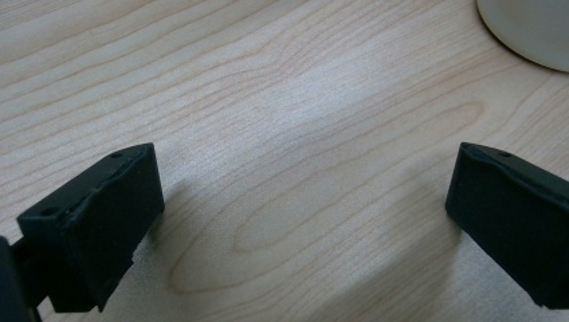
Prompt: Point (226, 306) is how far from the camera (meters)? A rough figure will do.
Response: 0.08 meters

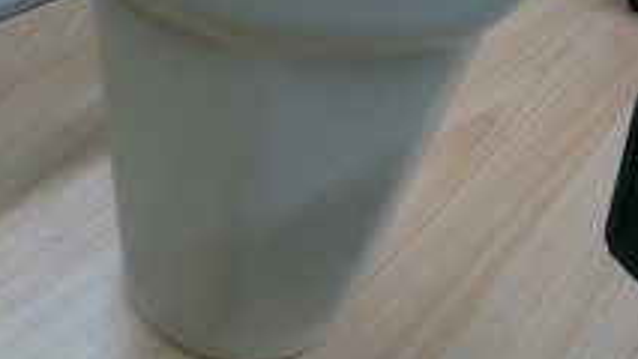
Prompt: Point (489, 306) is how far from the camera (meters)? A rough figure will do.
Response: 0.21 meters

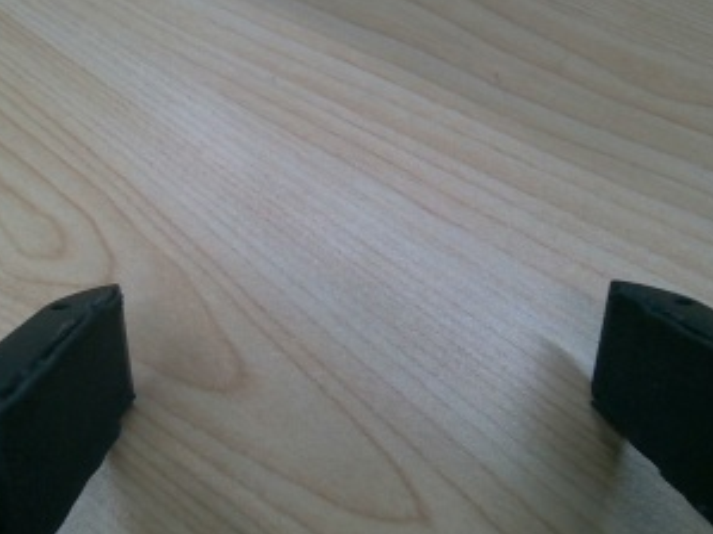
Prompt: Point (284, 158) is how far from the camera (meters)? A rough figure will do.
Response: 0.12 meters

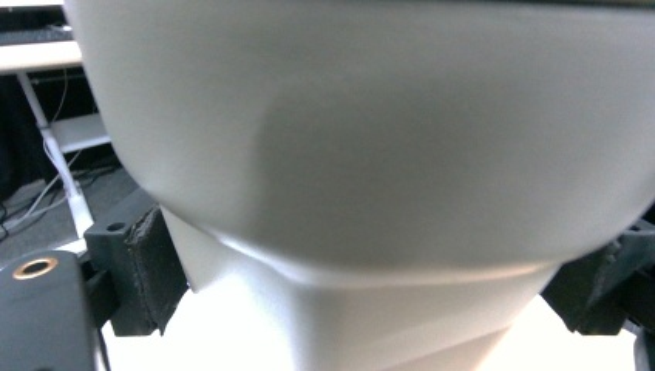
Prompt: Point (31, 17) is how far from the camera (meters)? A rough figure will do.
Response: 1.40 meters

